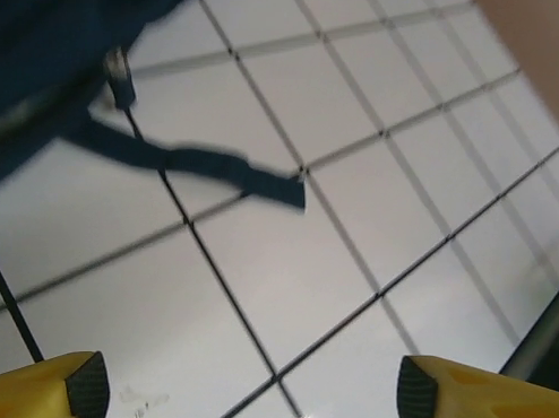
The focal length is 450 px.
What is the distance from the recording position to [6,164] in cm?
18.3

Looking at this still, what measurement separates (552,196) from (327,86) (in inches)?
11.29

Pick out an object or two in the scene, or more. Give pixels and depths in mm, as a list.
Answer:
- dark strap [203,163]: 275 mm

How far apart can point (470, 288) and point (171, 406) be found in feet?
0.829

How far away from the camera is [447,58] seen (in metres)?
0.486

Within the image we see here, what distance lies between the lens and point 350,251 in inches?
12.25

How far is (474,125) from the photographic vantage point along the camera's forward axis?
0.460m

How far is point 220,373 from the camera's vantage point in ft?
0.761

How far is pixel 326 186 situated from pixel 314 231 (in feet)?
0.128

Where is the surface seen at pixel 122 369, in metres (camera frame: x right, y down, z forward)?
(-0.075, 0.077, 0.208)

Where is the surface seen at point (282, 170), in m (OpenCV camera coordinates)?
(0.002, -0.027, 0.307)

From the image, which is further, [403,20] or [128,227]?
[403,20]

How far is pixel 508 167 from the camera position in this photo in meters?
0.462

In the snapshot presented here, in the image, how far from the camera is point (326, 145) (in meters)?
0.339

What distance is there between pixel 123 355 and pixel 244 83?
0.202 m

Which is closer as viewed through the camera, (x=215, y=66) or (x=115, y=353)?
(x=115, y=353)

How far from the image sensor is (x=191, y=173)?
269 mm

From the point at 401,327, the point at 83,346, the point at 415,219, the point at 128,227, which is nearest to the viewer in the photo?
the point at 83,346
